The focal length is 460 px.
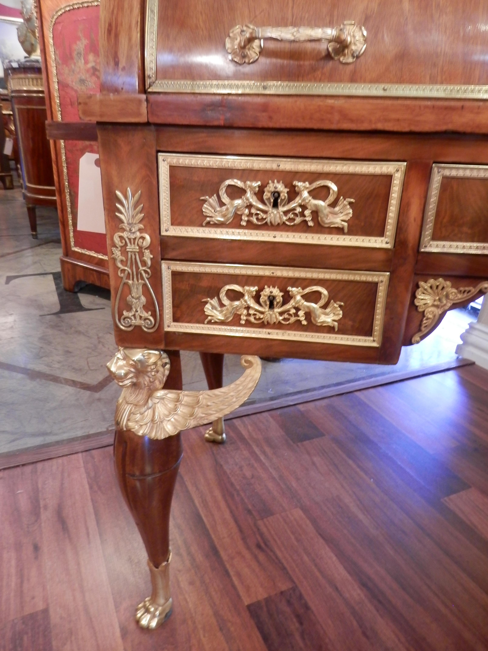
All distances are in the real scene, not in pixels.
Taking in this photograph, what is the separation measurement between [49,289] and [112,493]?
1537 millimetres

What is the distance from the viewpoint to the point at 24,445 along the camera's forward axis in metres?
1.17

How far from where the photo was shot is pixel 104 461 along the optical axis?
112 cm

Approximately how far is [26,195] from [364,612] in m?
2.92

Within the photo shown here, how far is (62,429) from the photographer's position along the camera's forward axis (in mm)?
1241

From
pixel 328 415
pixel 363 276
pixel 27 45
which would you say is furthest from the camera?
pixel 27 45

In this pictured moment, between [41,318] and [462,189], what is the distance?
1823 millimetres

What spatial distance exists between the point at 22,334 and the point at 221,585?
1340 millimetres

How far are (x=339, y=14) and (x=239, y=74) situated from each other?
0.37 ft

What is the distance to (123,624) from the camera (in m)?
0.76

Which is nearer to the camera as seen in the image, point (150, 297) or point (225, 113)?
point (225, 113)

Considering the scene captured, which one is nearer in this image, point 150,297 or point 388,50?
point 388,50

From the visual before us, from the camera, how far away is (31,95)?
265 centimetres

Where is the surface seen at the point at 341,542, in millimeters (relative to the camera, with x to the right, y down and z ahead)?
(194, 429, 919)

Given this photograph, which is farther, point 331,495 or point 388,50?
point 331,495

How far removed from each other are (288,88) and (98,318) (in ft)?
5.47

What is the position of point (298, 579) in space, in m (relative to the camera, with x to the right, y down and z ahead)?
(0.10, 0.46, 0.84)

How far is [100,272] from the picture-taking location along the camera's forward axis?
203 cm

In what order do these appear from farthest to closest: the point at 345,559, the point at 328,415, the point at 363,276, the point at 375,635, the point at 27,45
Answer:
the point at 27,45
the point at 328,415
the point at 345,559
the point at 375,635
the point at 363,276

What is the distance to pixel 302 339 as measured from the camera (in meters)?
0.58

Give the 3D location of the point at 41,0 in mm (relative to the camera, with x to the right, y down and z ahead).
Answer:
(-765, -1230, 1758)

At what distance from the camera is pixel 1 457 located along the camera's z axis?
3.66ft

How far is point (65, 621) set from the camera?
76 centimetres
